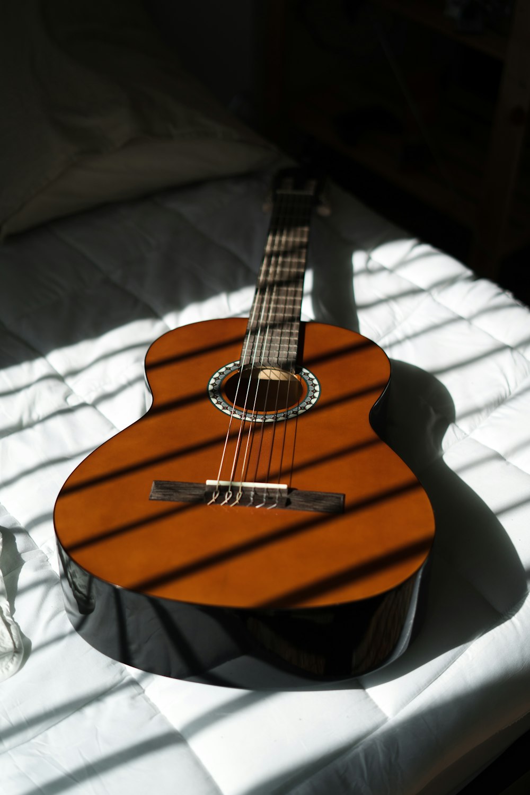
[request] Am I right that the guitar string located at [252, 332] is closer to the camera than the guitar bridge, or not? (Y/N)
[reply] N.
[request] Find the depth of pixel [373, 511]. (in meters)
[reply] 1.21 m.
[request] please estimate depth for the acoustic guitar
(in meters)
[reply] 1.23 m.
